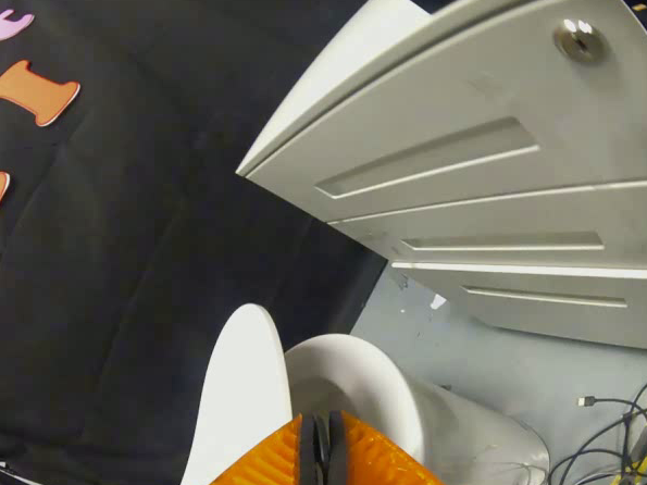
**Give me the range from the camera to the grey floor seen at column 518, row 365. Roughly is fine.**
The depth is 0.63 metres.

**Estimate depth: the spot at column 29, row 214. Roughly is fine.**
Maybe 0.73 metres.

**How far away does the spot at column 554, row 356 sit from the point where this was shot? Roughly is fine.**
0.58 metres from the camera.

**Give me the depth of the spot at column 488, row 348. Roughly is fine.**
I'd say 0.71 metres.

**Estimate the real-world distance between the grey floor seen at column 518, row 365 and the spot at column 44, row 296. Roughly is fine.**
I'd say 1.21 metres.

